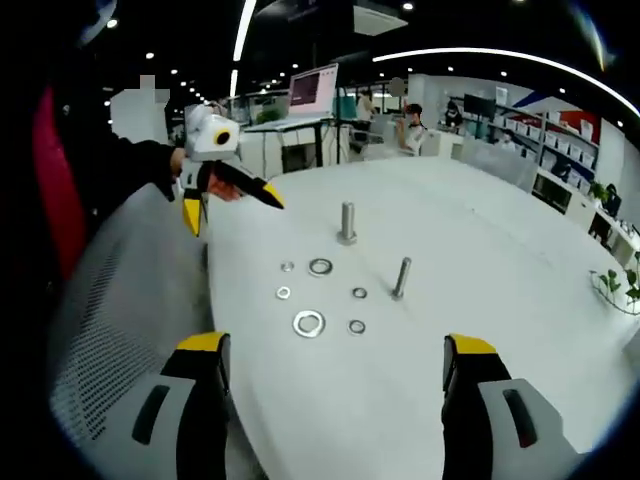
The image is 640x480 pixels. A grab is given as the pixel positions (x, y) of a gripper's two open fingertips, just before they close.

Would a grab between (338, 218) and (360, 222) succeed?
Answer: Yes

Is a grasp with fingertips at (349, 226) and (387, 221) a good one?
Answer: No

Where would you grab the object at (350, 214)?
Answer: [[336, 220], [360, 222]]

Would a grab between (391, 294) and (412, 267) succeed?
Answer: Yes

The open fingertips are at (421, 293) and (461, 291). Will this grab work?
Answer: No

